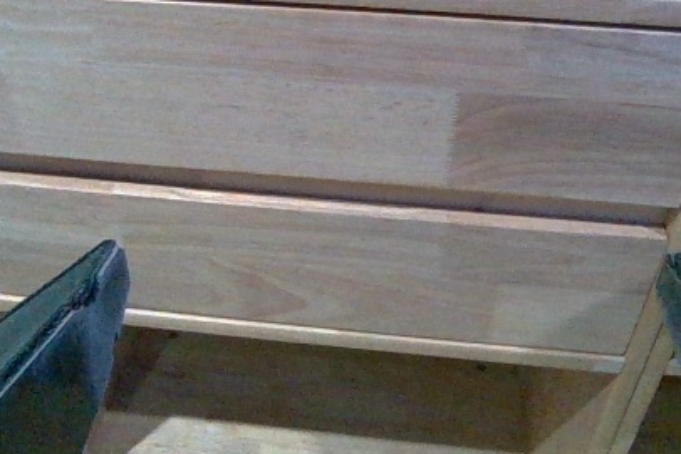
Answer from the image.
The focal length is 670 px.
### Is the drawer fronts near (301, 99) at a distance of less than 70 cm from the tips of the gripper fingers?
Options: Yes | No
Yes

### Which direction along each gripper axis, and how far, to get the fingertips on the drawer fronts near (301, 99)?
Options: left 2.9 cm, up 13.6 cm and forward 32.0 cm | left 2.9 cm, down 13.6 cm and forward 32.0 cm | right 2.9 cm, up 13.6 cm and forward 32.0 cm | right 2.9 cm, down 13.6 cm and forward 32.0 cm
left 2.9 cm, down 13.6 cm and forward 32.0 cm

